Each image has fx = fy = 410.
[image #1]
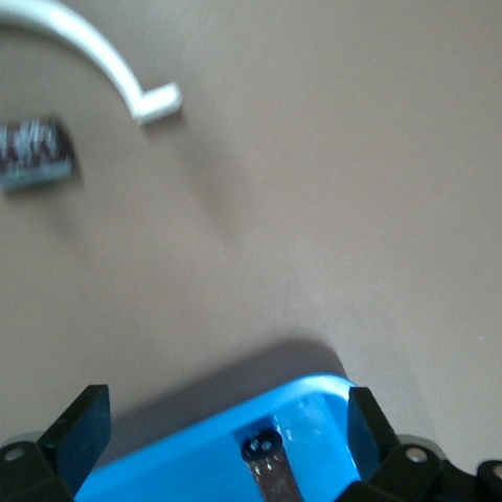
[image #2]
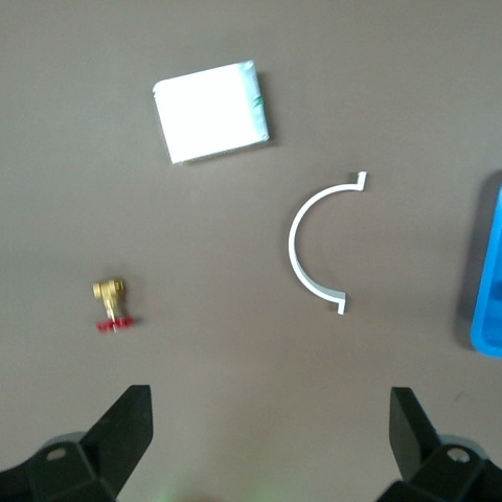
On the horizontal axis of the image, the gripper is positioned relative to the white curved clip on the left.
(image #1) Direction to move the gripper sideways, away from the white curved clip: right.
